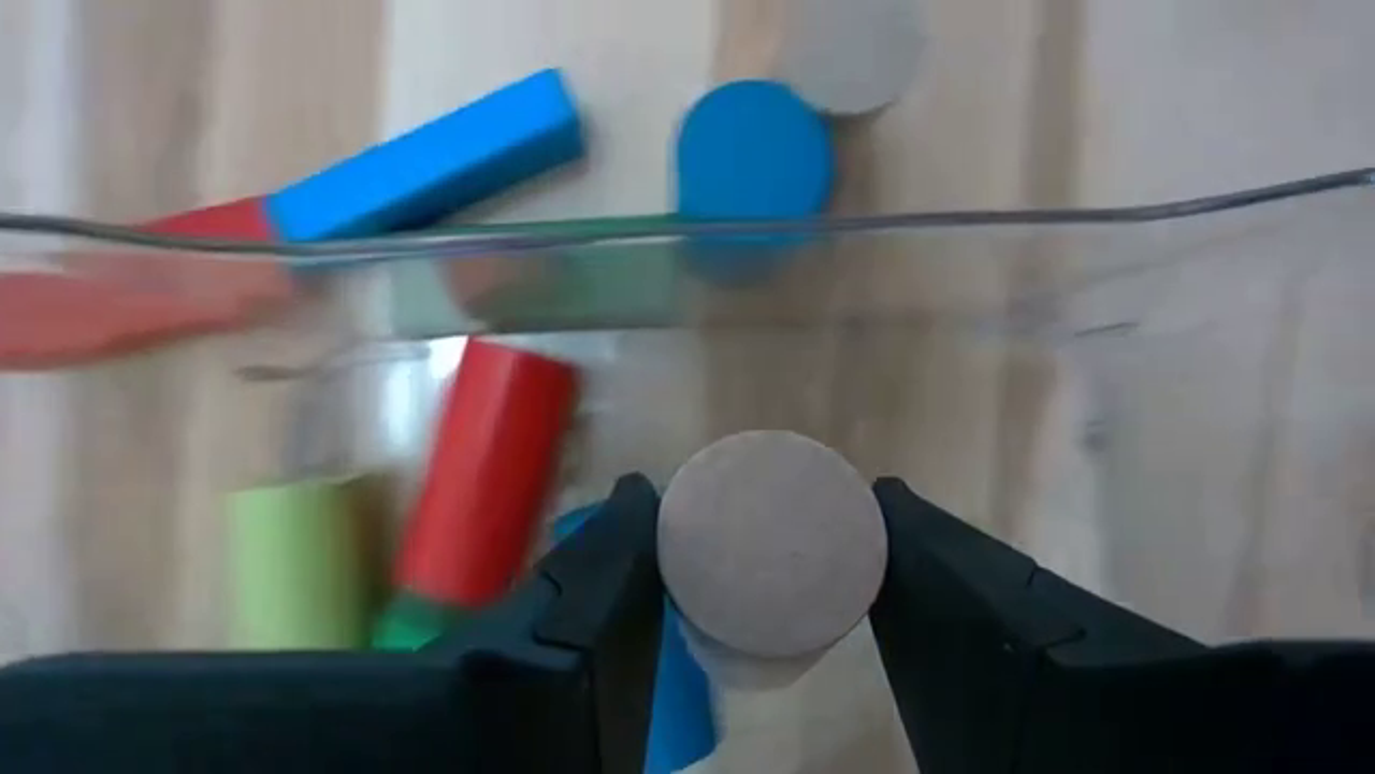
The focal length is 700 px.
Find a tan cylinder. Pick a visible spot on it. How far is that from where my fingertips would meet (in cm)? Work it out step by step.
Where the fingertips would meet: at (758, 515), depth ≈ 11.0 cm
Tan cylinder: at (768, 536), depth ≈ 8.8 cm
Forward = object depth − fingertip depth = 8.8 − 11.0 = -2.2 cm
Right of the fingertips ≈ -0.1 cm
Down from the fingertips ≈ -0.1 cm
Total distance = √(forward² + right² + down²) = √((-2.2)² + (-0.1)² + (-0.1)²) = 2.2 cm
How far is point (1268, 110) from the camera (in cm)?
20.0
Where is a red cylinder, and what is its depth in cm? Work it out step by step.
Pixel: (486, 474)
Edge pixels: (449, 603), (524, 354)
Span in the image = √((524 − 449)² + (603 − 354)²) = 260 px
Physical span ≈ 5.8 cm
Depth = focal length × physical span / span in the image = 700 × 5.8 / 260 = 15.6 cm
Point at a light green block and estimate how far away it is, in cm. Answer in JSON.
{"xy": [299, 564], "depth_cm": 15.2}
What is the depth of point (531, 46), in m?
0.185
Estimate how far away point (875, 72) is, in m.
0.132
